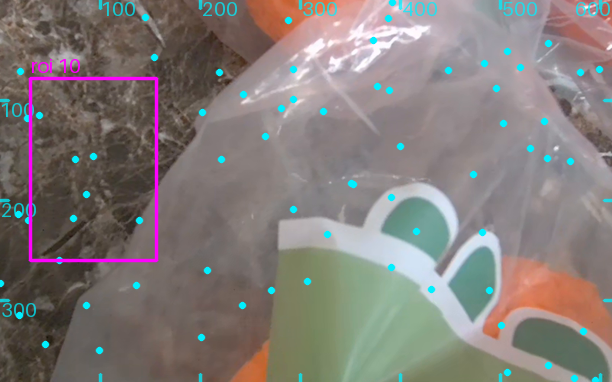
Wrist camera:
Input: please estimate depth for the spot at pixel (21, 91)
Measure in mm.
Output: 195
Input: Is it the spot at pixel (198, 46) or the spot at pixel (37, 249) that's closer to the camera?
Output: spot at pixel (37, 249)
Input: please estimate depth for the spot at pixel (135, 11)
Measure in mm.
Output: 216
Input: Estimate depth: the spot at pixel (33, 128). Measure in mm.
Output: 193
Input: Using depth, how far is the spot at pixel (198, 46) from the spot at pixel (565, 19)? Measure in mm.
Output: 165
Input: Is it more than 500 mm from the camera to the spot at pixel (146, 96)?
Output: no
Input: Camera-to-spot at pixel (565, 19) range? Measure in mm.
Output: 230
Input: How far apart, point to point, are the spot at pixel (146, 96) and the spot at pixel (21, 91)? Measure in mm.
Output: 46
